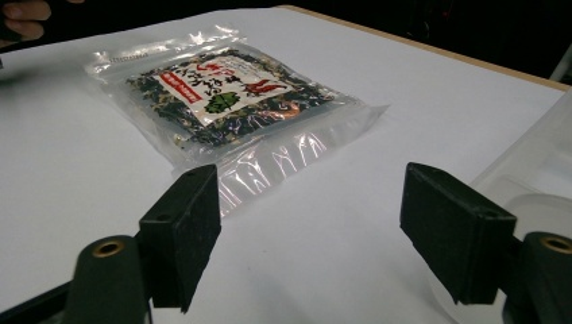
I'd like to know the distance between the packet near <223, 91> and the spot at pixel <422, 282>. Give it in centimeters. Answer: The estimated distance from the spot at pixel <422, 282> to the packet near <223, 91> is 22 centimeters.
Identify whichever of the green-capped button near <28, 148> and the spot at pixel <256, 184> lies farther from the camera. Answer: I can't spot any green-capped button.
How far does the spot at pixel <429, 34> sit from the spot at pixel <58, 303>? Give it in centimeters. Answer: The spot at pixel <429, 34> lies at a distance from the spot at pixel <58, 303> of about 204 centimeters.
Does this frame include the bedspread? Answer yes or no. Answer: No.
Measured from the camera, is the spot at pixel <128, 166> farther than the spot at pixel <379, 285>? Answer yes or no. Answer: Yes.
